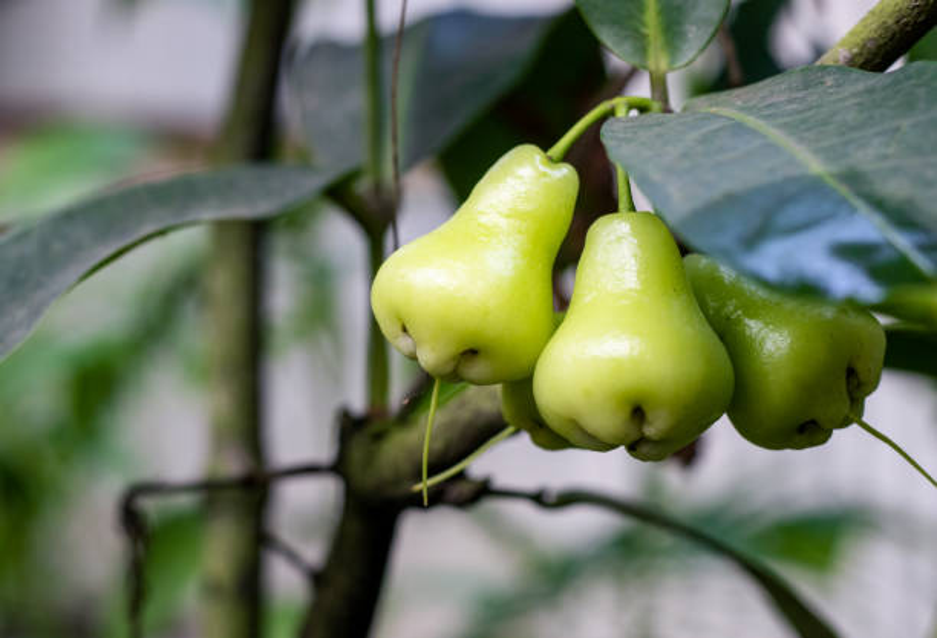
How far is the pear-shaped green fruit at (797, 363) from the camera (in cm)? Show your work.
Endpoints: (684, 259), (861, 417)
True size ≈ 5.3 cm
Size in pixels = √((861 - 684)² + (417 - 259)²) = 237 px
Focal length ≈ 3350 px
Distance from the camera = focal length · true size / size in pixels = 3350 · 5.3 / 237 = 74.9 cm
